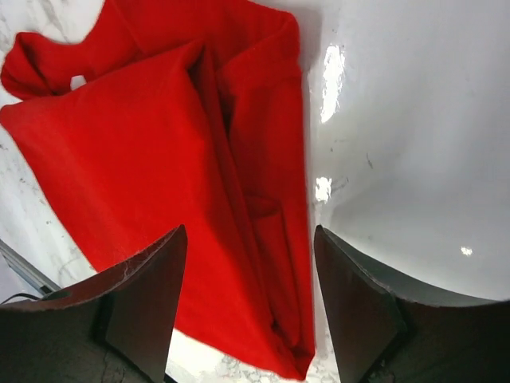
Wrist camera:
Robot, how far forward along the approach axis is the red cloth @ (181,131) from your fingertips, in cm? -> 3.1cm
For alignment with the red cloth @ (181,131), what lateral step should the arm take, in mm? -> 30mm to the left
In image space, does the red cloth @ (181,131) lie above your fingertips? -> yes
